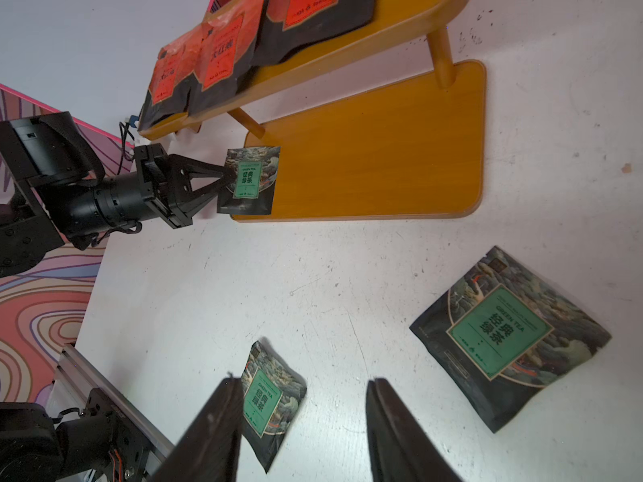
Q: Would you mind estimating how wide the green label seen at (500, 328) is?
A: 49mm.
